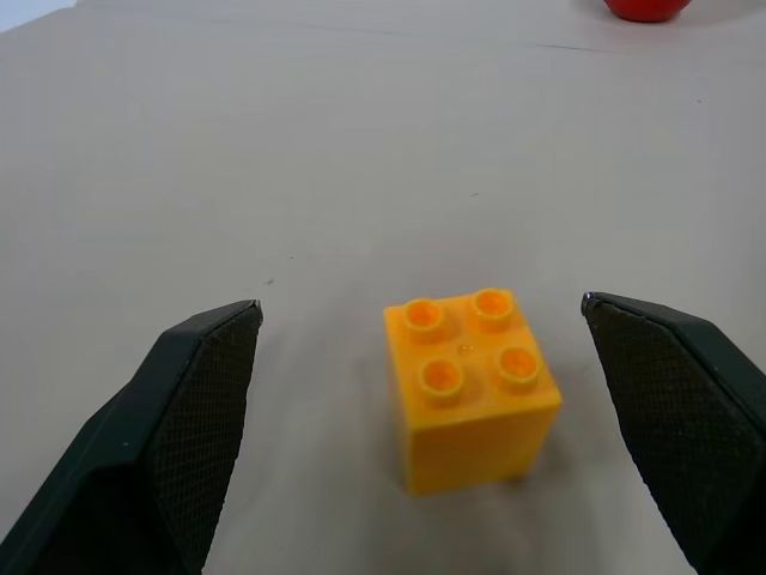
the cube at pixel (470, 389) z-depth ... 9.4 cm
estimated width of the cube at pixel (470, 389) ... 3.2 cm
